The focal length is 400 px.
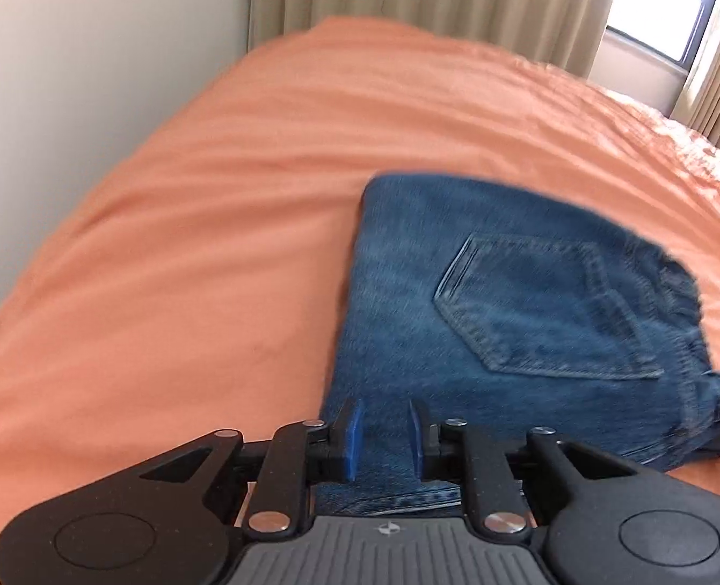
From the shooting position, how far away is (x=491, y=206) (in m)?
0.274

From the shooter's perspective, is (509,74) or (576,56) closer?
(509,74)

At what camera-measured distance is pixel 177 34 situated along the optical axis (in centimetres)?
85.8

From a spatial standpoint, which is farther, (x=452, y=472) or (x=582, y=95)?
(x=582, y=95)

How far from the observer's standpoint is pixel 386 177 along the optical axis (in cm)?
29.0

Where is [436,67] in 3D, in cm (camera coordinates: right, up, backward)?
(11.9, 37.3, -57.9)

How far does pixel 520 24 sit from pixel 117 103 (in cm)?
133.5

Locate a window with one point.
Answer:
[665,0]

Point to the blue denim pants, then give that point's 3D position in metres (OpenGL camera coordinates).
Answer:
[521, 327], at (0.088, -0.019, -0.205)

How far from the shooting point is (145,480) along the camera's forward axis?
0.066 meters

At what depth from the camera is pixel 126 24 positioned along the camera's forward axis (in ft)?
2.125

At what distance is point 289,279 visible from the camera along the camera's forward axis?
24.6 centimetres

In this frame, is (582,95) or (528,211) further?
(582,95)

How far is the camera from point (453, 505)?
14.3 cm

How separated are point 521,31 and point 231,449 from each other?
63.44 inches

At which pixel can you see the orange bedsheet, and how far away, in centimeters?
(198, 273), 23.7 centimeters

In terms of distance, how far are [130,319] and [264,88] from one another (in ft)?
1.133

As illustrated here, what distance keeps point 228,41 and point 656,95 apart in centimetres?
181.4

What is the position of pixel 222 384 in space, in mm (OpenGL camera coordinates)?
(-70, -46, -192)

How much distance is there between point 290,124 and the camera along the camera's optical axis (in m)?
0.376
